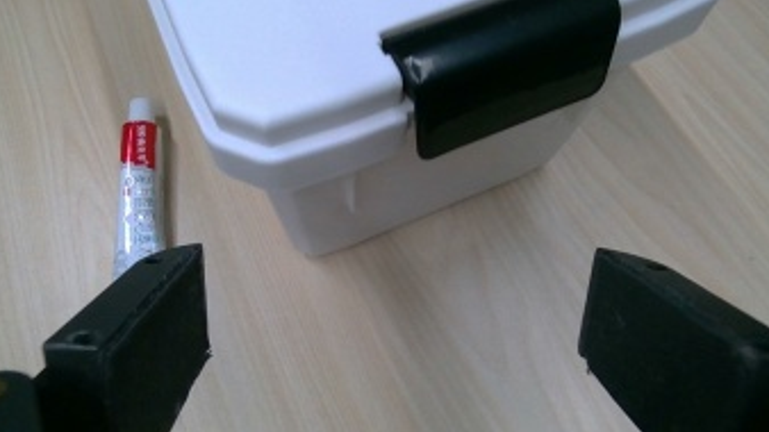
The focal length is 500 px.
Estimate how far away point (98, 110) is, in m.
0.303
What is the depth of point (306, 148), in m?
0.136
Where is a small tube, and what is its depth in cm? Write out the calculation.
Position in the image: (139, 239)
Opposite edges: (119, 187), (160, 187)
Apparent size = 160 - 119 = 41 px
True size ≈ 2.1 cm
Distance = focal length * true size / apparent size = 500 * 2.1 / 41 = 25.6 cm
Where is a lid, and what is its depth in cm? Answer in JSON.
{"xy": [274, 28], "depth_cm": 13.9}
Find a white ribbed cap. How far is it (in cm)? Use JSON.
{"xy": [139, 105], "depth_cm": 28.3}
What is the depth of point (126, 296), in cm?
7.5
